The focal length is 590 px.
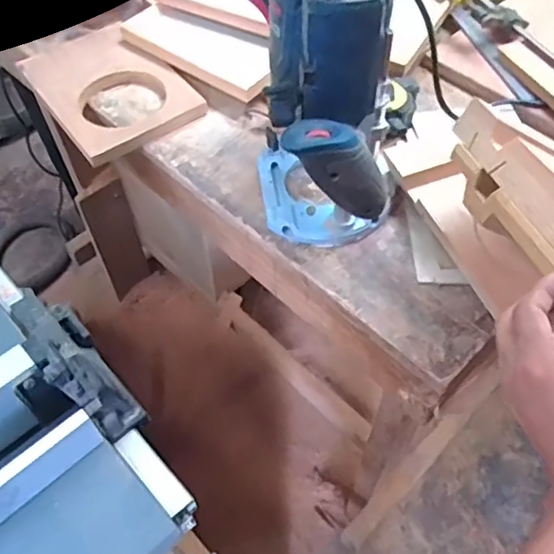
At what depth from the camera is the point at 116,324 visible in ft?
5.19

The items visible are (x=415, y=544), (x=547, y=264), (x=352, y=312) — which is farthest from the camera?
(x=415, y=544)

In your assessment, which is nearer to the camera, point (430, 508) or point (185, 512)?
point (185, 512)

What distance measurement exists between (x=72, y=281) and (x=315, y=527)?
2.811ft

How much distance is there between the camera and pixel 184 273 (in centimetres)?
139.8

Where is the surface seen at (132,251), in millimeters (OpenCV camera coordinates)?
(-370, -65, 1504)

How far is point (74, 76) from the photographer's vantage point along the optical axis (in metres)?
0.82

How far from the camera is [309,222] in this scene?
2.152 ft

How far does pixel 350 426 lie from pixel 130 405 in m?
0.75

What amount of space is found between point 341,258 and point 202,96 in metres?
0.32

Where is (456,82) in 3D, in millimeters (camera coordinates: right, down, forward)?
(246, -268, 805)

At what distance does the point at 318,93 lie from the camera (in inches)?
19.50

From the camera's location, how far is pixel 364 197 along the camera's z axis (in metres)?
0.50

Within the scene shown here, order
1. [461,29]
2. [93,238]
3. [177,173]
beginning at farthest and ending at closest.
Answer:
1. [93,238]
2. [461,29]
3. [177,173]

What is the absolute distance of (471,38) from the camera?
0.84 meters

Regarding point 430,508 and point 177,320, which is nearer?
point 430,508

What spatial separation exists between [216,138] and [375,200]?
1.066ft

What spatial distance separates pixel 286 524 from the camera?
133.0 centimetres

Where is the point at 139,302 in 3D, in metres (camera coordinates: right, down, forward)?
(-0.373, 0.069, 1.589)

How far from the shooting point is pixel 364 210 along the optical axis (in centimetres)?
51.1

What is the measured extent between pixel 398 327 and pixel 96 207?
952 mm

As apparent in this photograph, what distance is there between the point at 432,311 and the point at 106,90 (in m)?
0.55

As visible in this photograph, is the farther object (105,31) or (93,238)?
(93,238)
